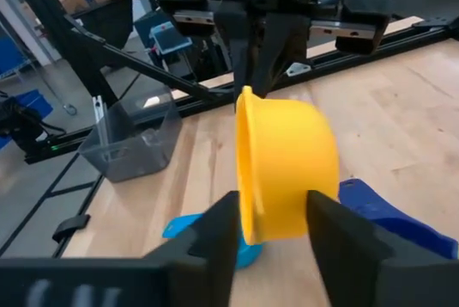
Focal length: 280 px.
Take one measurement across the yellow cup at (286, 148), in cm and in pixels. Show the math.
Real size: about 6.2 cm
Opposite edges: (286, 100), (288, 237)
Size in the image = sqrt((288 - 286)^2 + (237 - 100)^2) = 137 px
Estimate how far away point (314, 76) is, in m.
0.575
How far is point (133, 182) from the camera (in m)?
0.484
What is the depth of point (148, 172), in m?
0.483
